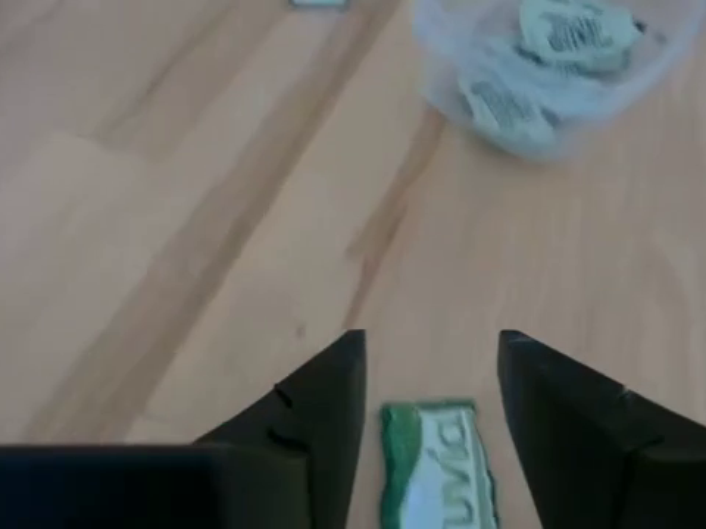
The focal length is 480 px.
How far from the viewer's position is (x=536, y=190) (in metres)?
0.189

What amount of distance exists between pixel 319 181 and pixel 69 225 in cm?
8.9

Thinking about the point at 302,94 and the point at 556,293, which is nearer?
the point at 556,293

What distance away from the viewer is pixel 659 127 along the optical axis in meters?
0.209

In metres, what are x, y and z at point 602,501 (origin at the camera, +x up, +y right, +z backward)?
(-0.033, 0.034, -0.062)

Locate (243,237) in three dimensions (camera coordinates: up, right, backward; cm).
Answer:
(1.0, -3.9, -17.3)

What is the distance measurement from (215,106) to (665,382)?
0.654ft

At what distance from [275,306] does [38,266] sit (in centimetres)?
8.0

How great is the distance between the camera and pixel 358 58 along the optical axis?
8.62 inches

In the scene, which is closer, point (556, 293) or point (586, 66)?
point (556, 293)

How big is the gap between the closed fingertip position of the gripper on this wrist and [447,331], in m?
0.054

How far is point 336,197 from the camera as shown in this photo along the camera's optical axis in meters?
0.183

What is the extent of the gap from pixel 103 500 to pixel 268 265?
5.23 inches

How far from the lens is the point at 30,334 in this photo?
15.4 centimetres

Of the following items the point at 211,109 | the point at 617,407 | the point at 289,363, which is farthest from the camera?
the point at 211,109

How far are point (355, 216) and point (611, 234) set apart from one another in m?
0.101

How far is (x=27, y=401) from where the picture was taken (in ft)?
0.476

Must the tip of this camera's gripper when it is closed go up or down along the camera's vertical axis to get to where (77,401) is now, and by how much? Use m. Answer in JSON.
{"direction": "down", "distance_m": 0.021}

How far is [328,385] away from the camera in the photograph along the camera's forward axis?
0.250 ft

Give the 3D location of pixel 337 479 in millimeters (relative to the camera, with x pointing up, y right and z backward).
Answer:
(-34, -2, -75)

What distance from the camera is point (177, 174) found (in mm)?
184

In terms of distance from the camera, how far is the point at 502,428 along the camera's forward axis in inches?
5.74

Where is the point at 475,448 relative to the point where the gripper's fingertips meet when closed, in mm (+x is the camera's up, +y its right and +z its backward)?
(-35, 18, -28)

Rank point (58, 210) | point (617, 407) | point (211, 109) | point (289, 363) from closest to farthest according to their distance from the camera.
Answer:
point (617, 407) < point (289, 363) < point (58, 210) < point (211, 109)

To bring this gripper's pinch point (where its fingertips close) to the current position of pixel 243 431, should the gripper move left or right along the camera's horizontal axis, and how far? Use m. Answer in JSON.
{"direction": "left", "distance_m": 0.032}

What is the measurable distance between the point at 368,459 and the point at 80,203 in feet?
0.441

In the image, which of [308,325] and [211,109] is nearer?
[308,325]
